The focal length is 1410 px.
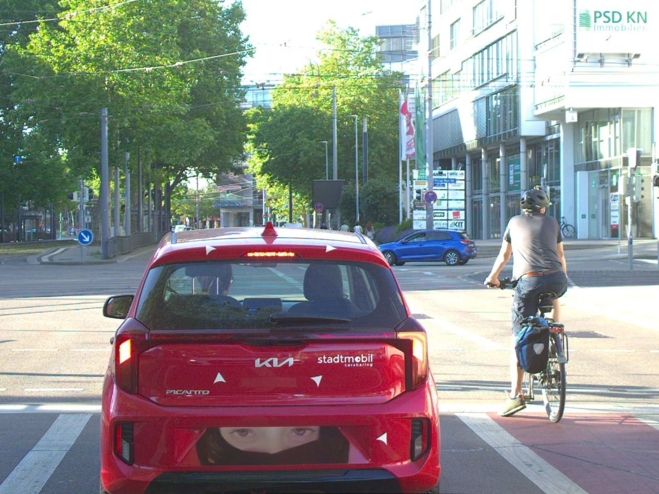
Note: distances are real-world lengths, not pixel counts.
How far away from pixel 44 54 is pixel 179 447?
60.4 metres

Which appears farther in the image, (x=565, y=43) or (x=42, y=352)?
(x=565, y=43)

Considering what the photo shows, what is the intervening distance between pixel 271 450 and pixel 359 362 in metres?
0.55

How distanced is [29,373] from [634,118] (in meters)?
57.5

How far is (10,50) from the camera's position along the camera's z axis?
262 ft

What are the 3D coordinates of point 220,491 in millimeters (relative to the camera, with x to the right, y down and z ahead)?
(-487, 1083, 6292)

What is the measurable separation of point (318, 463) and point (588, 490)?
2.41 m

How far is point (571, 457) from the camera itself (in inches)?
367

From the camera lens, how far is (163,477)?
20.7 ft

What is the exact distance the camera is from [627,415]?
37.6 ft

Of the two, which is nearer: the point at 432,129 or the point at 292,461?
the point at 292,461

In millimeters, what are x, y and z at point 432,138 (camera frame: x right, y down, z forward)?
(5504, -5794, 75478)

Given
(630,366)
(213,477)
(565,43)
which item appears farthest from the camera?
(565,43)

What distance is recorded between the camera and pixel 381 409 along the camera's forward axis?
638 centimetres

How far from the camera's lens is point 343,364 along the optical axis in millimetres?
6366

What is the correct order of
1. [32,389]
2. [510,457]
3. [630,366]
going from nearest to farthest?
[510,457] < [32,389] < [630,366]

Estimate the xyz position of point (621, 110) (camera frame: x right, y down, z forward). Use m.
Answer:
(14.53, -6.76, 70.04)

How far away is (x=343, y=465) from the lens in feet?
20.8

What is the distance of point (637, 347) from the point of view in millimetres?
17917

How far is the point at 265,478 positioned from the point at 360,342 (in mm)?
740

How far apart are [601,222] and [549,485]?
220ft

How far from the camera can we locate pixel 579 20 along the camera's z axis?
222ft

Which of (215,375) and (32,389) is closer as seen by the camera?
(215,375)
